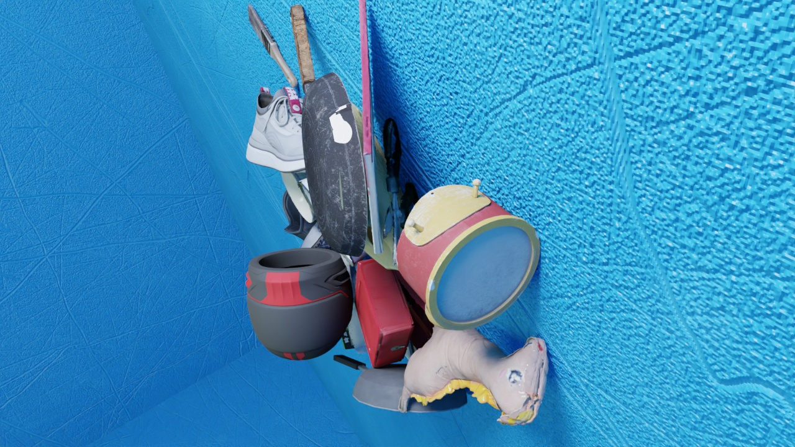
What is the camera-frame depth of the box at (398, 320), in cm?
87.0
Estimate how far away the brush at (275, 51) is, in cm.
90.7
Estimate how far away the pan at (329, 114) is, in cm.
65.9
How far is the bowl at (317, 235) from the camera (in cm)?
86.7
